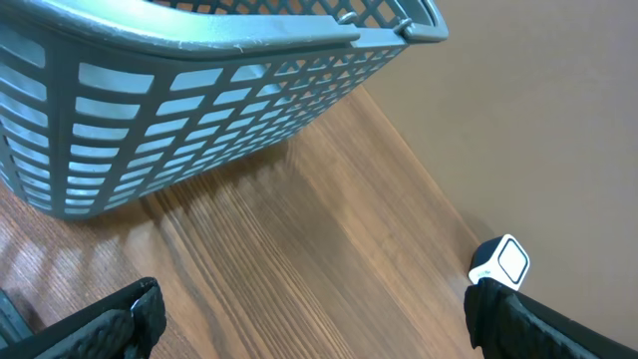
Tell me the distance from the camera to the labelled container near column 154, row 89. Roughly 14.5 cm.
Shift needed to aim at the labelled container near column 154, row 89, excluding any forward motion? 7.4 cm left and 4.5 cm up.
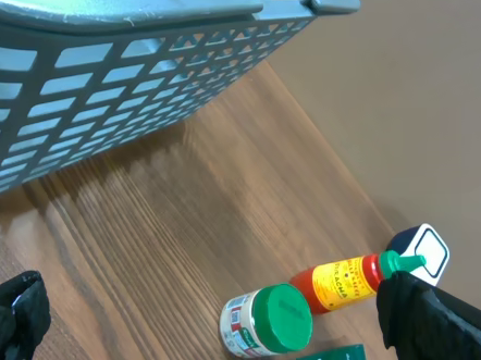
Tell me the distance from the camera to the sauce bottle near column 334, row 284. Roughly 44.2 cm.
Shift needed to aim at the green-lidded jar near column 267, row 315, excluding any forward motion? 4.8 cm right and 21.3 cm down.
